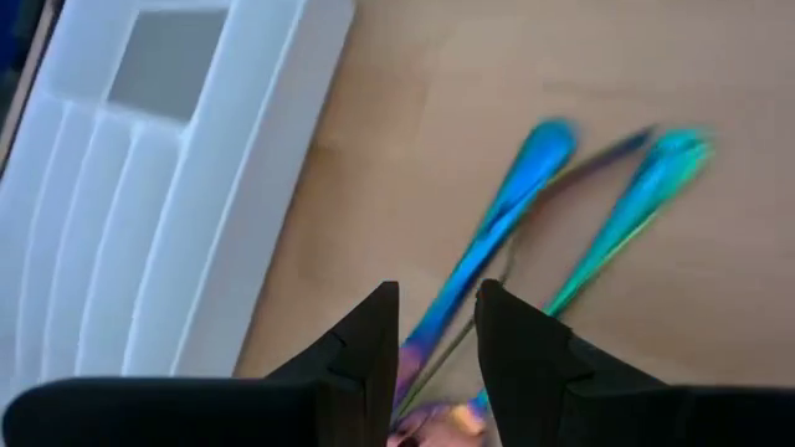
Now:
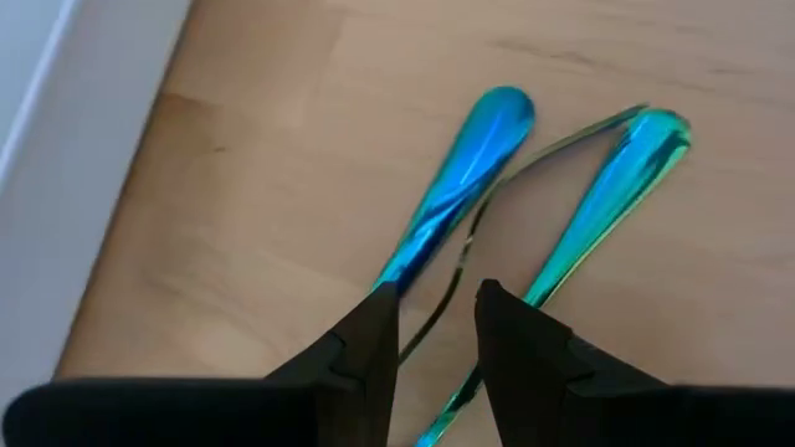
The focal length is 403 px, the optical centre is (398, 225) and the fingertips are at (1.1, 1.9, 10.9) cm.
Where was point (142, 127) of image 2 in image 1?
[299, 171]
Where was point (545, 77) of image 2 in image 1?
[586, 107]
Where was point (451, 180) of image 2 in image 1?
[511, 191]
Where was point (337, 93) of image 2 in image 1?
[429, 131]
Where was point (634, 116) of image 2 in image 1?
[651, 135]
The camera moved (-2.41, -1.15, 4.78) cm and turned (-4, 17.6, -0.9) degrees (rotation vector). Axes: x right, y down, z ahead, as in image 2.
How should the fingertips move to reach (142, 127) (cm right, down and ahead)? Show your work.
In image 1: (299, 171)
Lens distortion: small, but the shift is too small to rely on once the turn is undone
Estimated depth ≈ 16.1 cm
Right of the camera ≈ -10.4 cm
Down from the camera ≈ -4.0 cm
From the fingertips = (right, down, depth) - fingertips = (-10.4, -4.0, 16.1) - (1.1, 1.9, 10.9) = (-11.5, -5.9, 5.2) cm
Between the fingers? no
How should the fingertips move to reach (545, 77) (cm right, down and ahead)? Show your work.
In image 1: (586, 107)
Lens distortion: small
Without the rotation = (586, 107) rotated by (4, -17.6, 0.9) degrees = (455, 89)
Disparity in x = 455 - 545 = -90 px
Pixels from centre = 455 - 398 = 57 px
Depth = (focal length * move right - pixels from centre * move ahead) / disparity = (403 * (-2.41) - 57 * 4.78) / (-90) = (-971.23 - 272.46) / (-90) = -1243.69 / (-90) = 13.8 cm
Right of the camera = (x - centre x) * depth / focal length = (545 - 398) * 13.8 / 403 = 5.0 cm
Down from the camera = (y - centre y) * depth / focal length = (77 - 225) * 13.8 / 403 = -5.1 cm
From the fingertips = (right, down, depth) - fingertips = (5.0, -5.1, 13.8) - (1.1, 1.9, 10.9) = (3.9, -7.0, 2.9) cm
Between the fingers? no
